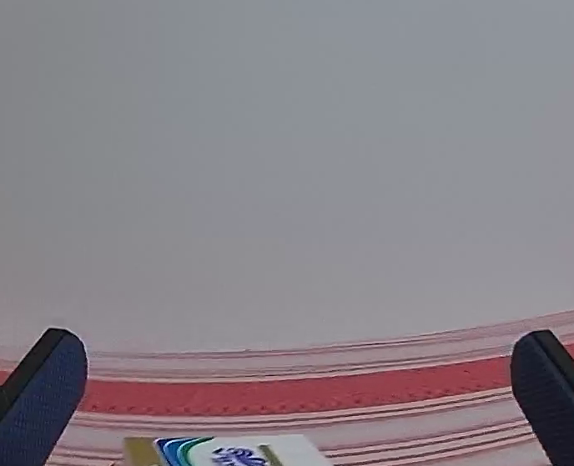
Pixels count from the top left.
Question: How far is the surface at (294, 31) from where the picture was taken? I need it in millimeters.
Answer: 446 mm

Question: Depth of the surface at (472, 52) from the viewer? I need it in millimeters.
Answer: 482 mm

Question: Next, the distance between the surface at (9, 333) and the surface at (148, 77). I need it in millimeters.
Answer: 305 mm

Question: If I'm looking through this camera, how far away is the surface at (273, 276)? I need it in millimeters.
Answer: 503 mm

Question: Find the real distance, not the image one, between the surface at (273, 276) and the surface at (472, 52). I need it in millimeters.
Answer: 308 mm

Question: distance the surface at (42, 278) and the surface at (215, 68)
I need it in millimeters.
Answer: 268 mm

